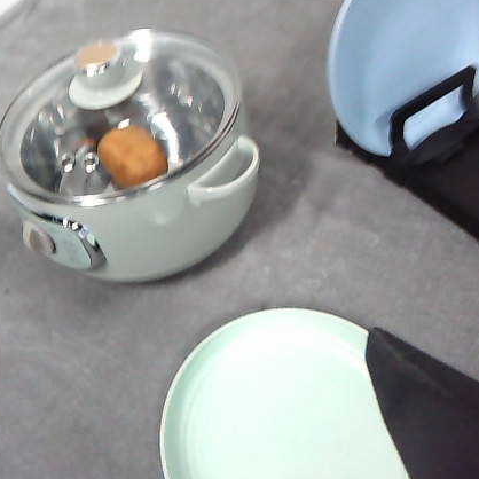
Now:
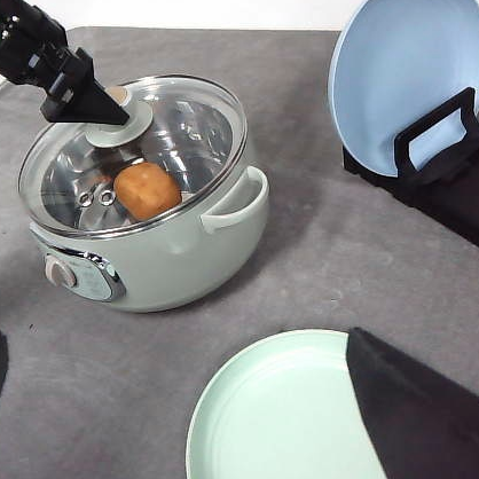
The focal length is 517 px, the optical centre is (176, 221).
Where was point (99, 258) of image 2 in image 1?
[79, 226]
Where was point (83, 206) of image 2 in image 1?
[64, 170]
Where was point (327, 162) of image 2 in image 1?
[318, 135]
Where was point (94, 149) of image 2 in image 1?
[78, 109]
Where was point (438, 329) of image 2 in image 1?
[420, 314]
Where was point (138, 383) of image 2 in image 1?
[114, 354]
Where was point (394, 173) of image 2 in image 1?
[387, 151]
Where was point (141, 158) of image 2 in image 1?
[127, 122]
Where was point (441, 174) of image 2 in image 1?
[435, 155]
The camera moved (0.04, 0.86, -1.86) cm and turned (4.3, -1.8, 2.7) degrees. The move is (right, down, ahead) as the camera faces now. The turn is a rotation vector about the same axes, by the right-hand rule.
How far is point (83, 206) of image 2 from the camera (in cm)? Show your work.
In image 1: (64, 170)
Lens distortion: small
With the camera's turn undone = (64, 170) rotated by (-4.3, 1.8, -2.7) degrees = (80, 214)
Parallax in y = 214 - 206 = 8 px, too small to triangulate
Depth by eye ≈ 53.7 cm
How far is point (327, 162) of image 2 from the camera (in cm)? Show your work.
In image 1: (318, 135)
Lens distortion: small
With the camera's turn undone = (318, 135) rotated by (-4.3, 1.8, -2.7) degrees = (331, 167)
Parallax in y = 167 - 162 = 5 px, too small to triangulate
Depth by eye ≈ 62.4 cm
